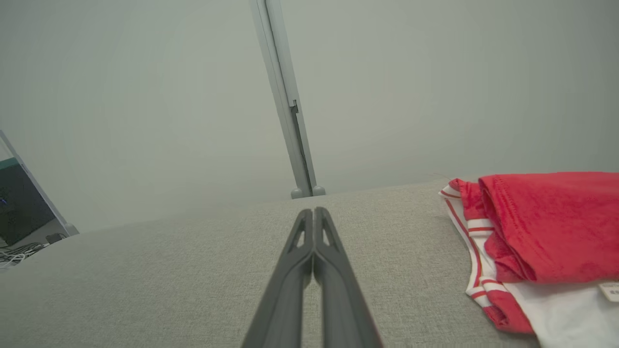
Estimate how far from the lens pixel (290, 56) is. I need it in inches. A rough figure will do.
23 inches

How much is the distance from pixel (438, 174) to pixel (367, 251) in inches? A rough figure will do.
21 inches

Estimate the distance from the camera to pixel (438, 174). I need it in inches. A rough figure will do.
27 inches

What's the range from the camera to pixel (362, 29) in inches? A rough figure will do.
22 inches

Is pixel (367, 251) farther from the camera than pixel (245, 146)? (yes/no)
no

From the viewpoint of this shot, is pixel (236, 270) under 5.4 inches away? (yes/no)
no

Report the depth value at pixel (516, 144). I need it in inches. A rough figure will do.
24 inches

